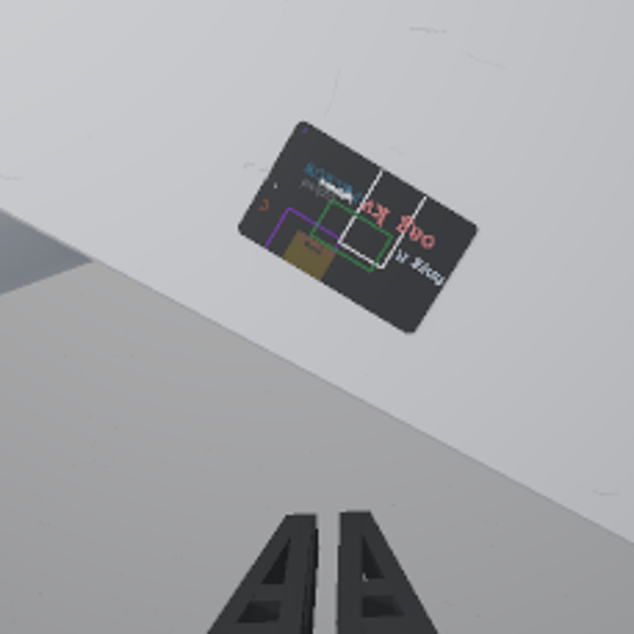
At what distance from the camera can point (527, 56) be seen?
291 millimetres

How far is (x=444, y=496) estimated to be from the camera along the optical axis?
50.66 inches

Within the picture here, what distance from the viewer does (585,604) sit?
1297mm

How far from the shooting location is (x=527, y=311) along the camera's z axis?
313mm

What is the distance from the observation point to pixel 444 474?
127.8 cm

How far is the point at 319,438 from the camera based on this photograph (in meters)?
1.292

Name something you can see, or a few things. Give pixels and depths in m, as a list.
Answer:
- card (355,228): 0.314 m

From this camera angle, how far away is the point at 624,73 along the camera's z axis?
11.30 inches
